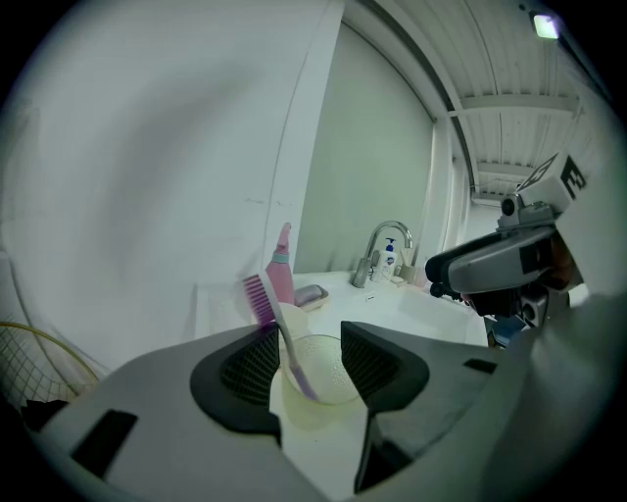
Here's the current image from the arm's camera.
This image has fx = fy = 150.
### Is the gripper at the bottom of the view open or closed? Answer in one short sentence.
The gripper is open, with a gap between its two fingers.

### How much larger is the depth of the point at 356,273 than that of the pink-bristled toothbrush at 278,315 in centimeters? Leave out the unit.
46.5

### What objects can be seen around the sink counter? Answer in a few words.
Toothbrush, pink bottle, faucet, pump bottle

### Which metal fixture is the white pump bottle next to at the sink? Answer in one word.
Faucet

